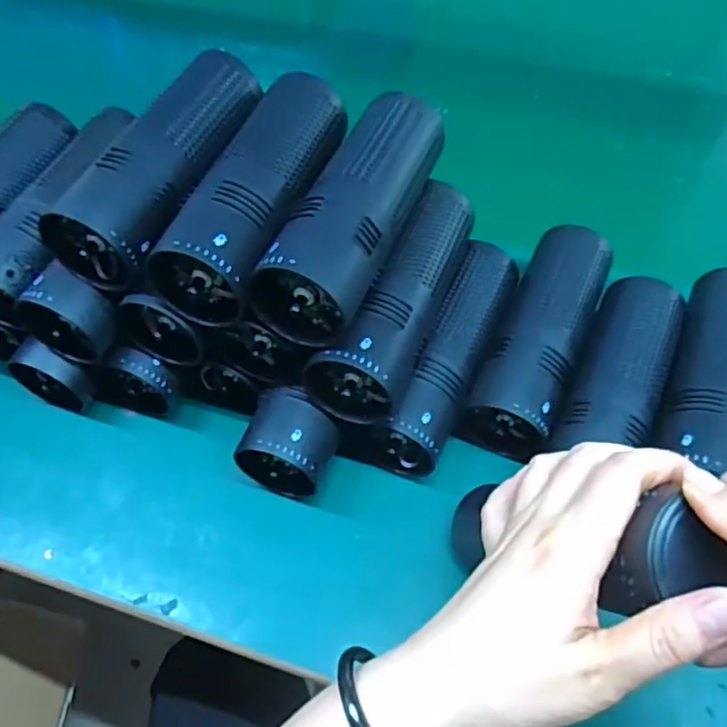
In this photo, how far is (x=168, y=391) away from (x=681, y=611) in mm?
315

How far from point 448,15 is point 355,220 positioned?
1.992 metres

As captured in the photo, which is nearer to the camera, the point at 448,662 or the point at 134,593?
the point at 448,662

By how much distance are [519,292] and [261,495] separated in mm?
218

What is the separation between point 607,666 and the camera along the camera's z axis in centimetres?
21.2

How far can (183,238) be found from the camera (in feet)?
1.085

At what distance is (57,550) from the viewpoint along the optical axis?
1.306ft

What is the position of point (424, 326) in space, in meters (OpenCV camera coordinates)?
(0.036, -0.021, 0.386)

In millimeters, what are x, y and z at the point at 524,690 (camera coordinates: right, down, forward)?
(56, 113, 219)

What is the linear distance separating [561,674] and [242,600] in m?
0.213

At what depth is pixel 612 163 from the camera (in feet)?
7.237

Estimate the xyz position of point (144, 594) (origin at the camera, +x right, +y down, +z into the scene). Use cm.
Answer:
(-12.9, 13.6, 37.9)

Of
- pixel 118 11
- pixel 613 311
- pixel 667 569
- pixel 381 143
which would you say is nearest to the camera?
pixel 667 569

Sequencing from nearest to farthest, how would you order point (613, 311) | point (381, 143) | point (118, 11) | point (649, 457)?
point (649, 457) → point (381, 143) → point (613, 311) → point (118, 11)

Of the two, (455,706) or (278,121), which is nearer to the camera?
(455,706)

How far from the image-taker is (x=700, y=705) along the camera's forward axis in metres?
0.338

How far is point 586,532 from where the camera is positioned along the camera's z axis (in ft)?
0.763

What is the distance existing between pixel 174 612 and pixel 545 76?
215.2cm

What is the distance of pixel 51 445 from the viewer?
440 mm

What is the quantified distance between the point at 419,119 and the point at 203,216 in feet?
0.476

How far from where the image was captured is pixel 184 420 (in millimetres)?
441

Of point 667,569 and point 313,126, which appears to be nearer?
point 667,569

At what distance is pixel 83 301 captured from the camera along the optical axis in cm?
38.1
